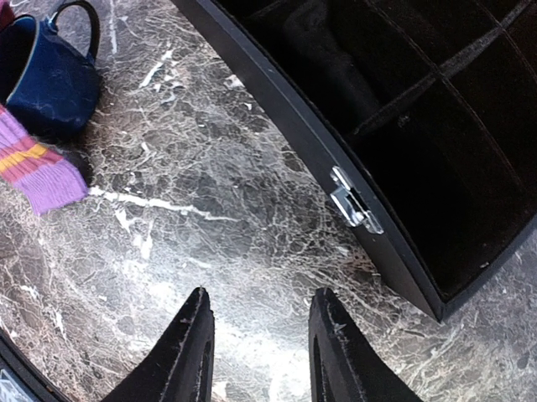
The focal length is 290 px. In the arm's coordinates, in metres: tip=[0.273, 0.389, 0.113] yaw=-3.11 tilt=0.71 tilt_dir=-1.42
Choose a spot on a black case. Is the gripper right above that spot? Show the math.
Black case: at (323, 134)
Spot straight below the gripper: (279, 264)
Error right in the picture ≈ 0.021 m
Error up in the picture ≈ 0.058 m
Picture right, in the arm's axes = (cos(yaw), sin(yaw)) = (cos(-3.11), sin(-3.11)) = (-1.000, -0.032)
Picture up, in the arm's axes = (-sin(yaw), cos(yaw)) = (0.032, -1.000)
Move = error right × picture right + error up × picture up = 0.021 × (-1.000, -0.032) + 0.058 × (0.032, -1.000) = (-0.019, -0.059) m
Goal = tip + move = (0.273, 0.389) + (-0.019, -0.059) = (0.254, 0.330) m
Length of the move = √((-0.019)² + (-0.059)²) = 0.062 m
Lined up (within 0.02 m)? 0.062 ≥ 0.02, so no
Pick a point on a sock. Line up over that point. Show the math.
Sock: at (51, 183)
Spot straight below the gripper: (279, 264)
Error right in the picture ≈ -0.171 m
Error up in the picture ≈ 0.053 m
Picture right, in the arm's axes = (cos(yaw), sin(yaw)) = (cos(-3.11), sin(-3.11)) = (-1.000, -0.032)
Picture up, in the arm's axes = (-sin(yaw), cos(yaw)) = (0.032, -1.000)
Move = error right × picture right + error up × picture up = -0.171 × (-1.000, -0.032) + 0.053 × (0.032, -1.000) = (0.173, -0.048) m
Goal = tip + move = (0.273, 0.389) + (0.173, -0.048) = (0.446, 0.341) m
Length of the move = √(0.173² + (-0.048)²) = 0.180 m
Lined up before moving (within 0.02 m)? 0.180 ≥ 0.02, so no
